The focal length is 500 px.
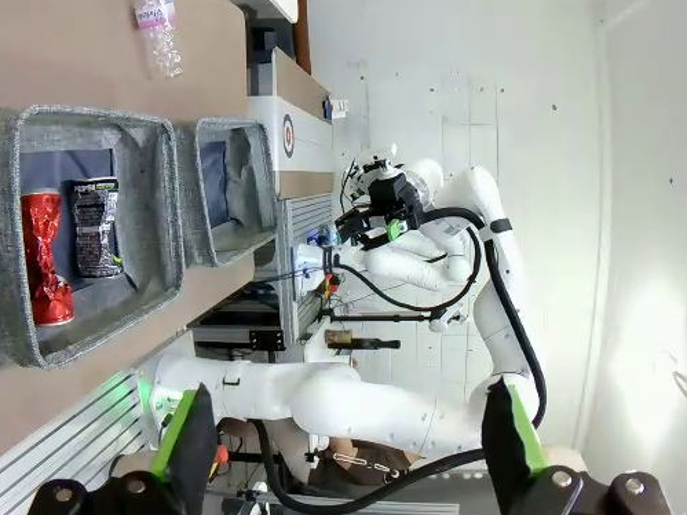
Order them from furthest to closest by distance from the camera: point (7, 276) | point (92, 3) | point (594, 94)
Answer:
point (594, 94) → point (92, 3) → point (7, 276)

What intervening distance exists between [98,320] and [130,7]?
16.46 inches

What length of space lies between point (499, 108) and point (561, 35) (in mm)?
815

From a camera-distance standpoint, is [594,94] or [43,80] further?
[594,94]

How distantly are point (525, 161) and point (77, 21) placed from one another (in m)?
3.565

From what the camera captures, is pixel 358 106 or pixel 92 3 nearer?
pixel 92 3

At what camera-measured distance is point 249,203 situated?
3.093 feet

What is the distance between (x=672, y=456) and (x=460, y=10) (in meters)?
3.378

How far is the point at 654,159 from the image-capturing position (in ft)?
8.265

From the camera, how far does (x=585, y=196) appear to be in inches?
138.22

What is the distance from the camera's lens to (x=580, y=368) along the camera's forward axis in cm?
367.6

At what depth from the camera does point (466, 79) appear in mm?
3574

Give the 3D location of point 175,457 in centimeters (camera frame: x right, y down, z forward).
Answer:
(-3.9, 4.7, 10.6)

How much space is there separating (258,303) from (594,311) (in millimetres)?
2705

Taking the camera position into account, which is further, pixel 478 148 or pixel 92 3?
pixel 478 148

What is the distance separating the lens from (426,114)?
3654mm

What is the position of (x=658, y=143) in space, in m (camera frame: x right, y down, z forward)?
(1.845, -0.666, 2.458)

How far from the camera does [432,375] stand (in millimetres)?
3860

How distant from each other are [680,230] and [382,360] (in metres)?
2.443

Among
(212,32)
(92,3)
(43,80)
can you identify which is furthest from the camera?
(212,32)

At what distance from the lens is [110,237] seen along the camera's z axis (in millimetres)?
564

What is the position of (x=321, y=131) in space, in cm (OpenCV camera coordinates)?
(-12.0, -71.1, 275.0)

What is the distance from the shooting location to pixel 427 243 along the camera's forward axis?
1.976 meters
